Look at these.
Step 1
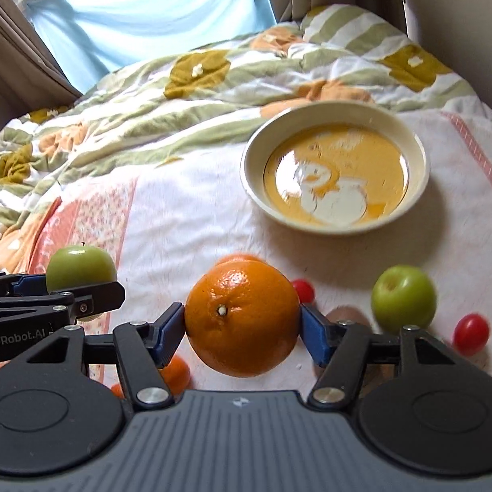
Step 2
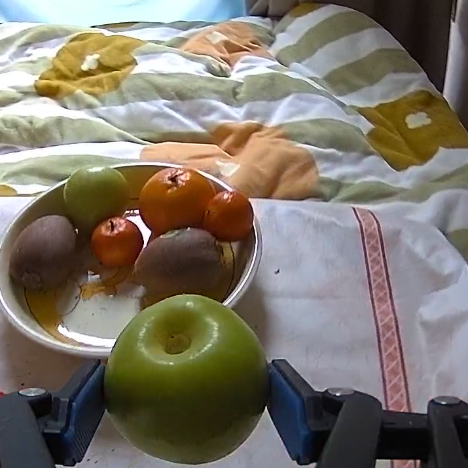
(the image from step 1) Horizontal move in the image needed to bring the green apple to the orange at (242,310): left.
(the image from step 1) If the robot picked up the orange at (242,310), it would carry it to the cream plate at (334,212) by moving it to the right in the frame.
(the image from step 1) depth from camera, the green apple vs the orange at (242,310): farther
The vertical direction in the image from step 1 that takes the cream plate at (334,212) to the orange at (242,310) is down.
